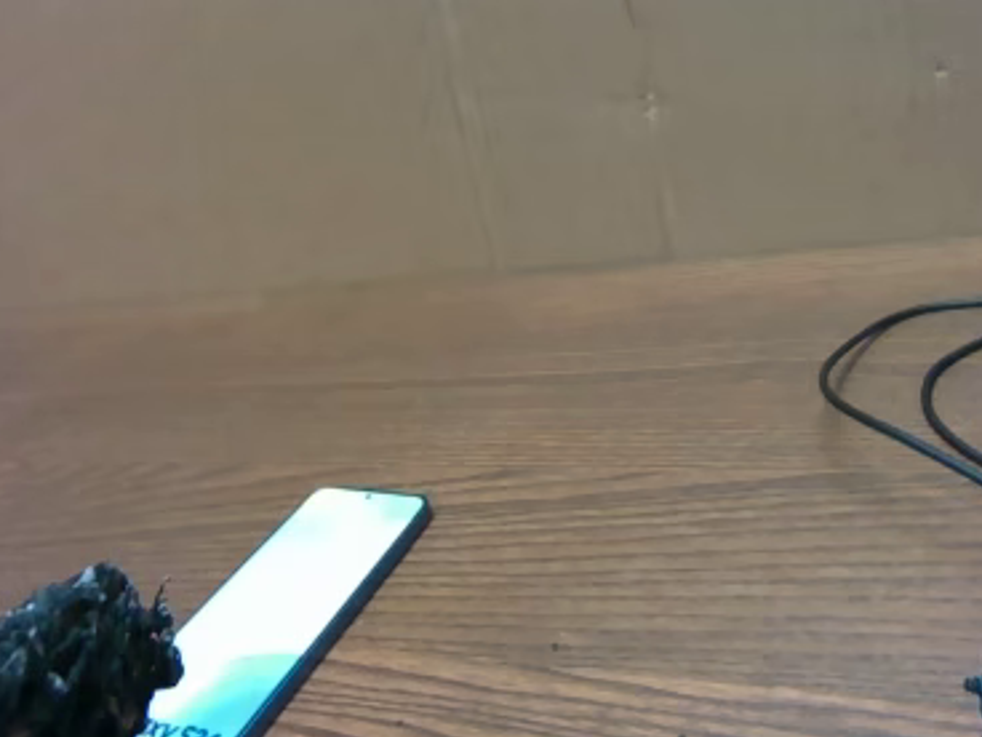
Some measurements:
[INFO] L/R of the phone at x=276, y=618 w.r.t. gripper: left
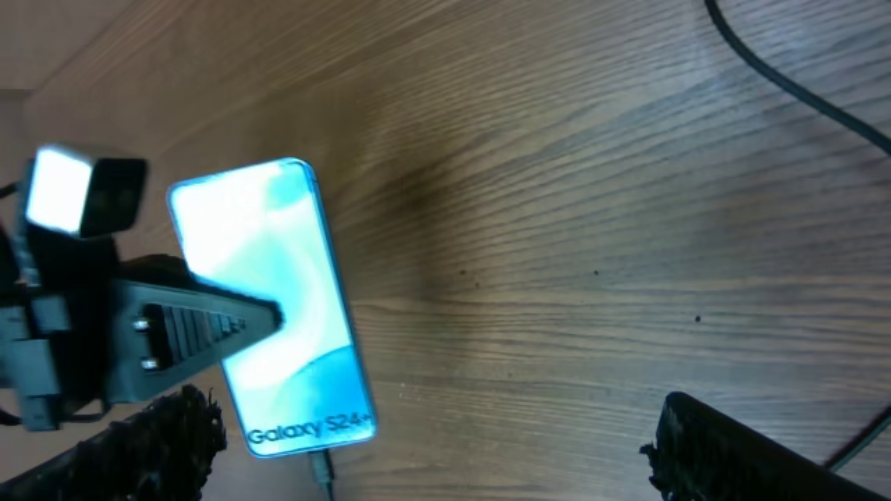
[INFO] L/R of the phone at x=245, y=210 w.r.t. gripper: left
